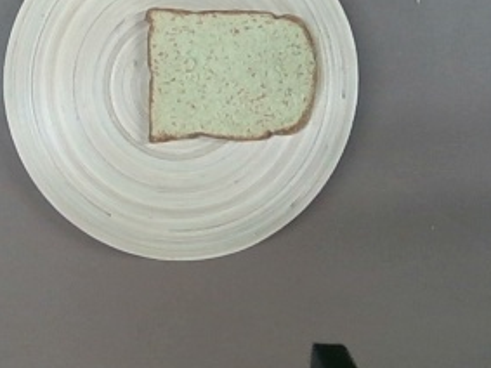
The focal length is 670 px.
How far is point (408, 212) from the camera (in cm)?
61.5
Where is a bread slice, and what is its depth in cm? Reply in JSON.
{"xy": [231, 73], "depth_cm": 57.8}
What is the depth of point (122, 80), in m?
0.608
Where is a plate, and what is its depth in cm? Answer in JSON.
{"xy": [193, 198], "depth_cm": 59.9}
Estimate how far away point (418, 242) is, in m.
0.616
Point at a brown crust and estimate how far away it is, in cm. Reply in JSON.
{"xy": [306, 117], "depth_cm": 57.1}
